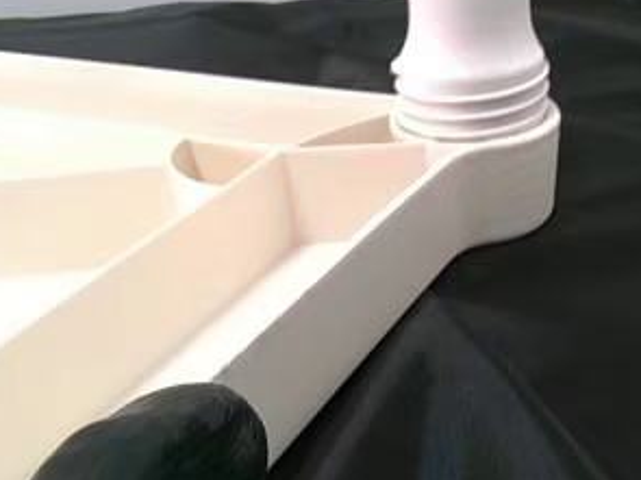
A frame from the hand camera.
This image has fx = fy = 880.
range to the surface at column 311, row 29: 54.0 cm
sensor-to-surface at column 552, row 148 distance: 28.8 cm
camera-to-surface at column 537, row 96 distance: 28.2 cm
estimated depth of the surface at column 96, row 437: 8.1 cm
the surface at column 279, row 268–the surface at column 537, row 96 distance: 10.0 cm
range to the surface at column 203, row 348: 23.4 cm
